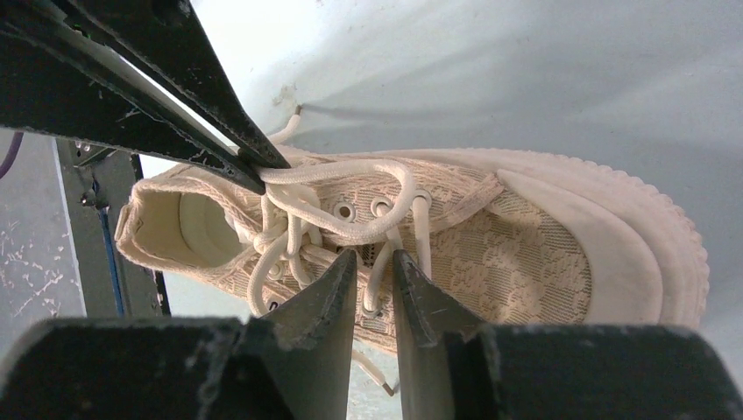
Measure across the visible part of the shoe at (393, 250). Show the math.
Real size ≈ 23.1 cm
Opposite edges: (117, 247), (705, 254)
Size in the image = sqrt((705 - 117)^2 + (254 - 247)^2) = 588 px
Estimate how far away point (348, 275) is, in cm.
12.5
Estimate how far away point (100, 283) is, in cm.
34.9
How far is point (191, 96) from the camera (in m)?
0.095
